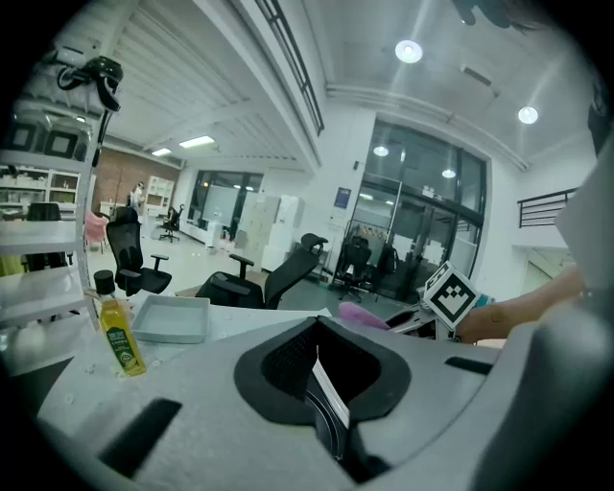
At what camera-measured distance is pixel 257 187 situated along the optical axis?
382.0 centimetres

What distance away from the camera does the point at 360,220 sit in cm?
315.1

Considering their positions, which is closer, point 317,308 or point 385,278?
point 317,308

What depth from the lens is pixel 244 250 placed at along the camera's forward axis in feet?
10.277

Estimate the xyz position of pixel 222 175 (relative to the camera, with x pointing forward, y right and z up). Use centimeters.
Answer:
(406.1, -299.9, 236.1)

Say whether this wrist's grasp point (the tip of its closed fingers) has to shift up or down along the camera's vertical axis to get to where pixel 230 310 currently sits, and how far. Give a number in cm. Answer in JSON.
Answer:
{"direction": "down", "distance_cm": 15.5}

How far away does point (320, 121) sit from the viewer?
2774mm

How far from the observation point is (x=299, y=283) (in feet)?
9.223

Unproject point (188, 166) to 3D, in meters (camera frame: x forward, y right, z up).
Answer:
(4.094, -4.715, 3.039)

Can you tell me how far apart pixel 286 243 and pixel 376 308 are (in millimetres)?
2165

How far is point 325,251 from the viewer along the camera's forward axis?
313.6 cm

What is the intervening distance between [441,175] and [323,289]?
13.220 ft

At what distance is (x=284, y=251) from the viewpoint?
290.0 centimetres

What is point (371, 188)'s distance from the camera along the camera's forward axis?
3.092 meters

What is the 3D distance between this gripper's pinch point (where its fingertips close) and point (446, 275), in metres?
0.188

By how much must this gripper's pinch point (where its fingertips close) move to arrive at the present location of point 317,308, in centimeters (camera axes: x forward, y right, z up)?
(196.0, 5.3, -87.5)

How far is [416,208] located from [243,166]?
15.443 ft

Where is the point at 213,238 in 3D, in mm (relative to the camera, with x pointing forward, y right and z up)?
(3587, -2772, 224)

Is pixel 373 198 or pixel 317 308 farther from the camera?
pixel 373 198

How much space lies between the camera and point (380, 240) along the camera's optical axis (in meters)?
3.078

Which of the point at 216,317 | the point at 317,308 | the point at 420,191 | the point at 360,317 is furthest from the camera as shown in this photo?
the point at 420,191

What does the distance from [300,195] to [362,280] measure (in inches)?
89.11

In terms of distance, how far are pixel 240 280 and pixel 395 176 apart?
146.27 inches

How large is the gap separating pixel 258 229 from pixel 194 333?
2.976m

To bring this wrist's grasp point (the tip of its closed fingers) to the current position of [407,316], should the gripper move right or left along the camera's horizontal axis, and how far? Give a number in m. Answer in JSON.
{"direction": "right", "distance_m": 0.171}

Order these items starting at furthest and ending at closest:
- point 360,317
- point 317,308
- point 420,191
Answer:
point 420,191
point 317,308
point 360,317

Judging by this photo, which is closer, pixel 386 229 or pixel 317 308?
pixel 317 308
